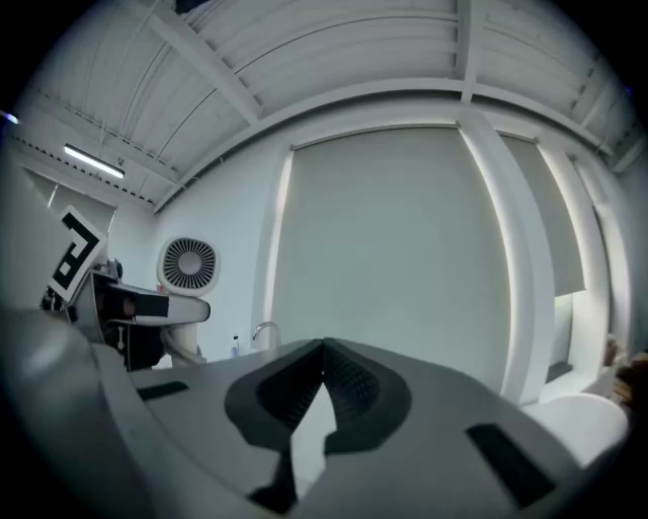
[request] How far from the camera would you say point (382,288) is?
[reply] 78.9 centimeters.
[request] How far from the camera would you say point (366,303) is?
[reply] 79.7 centimeters.
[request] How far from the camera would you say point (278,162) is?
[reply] 113.1 centimeters.
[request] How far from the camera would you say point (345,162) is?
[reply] 106.3 centimeters.
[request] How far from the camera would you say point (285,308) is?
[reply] 93.9 centimeters.
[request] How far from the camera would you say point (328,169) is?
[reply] 109.4 centimeters.
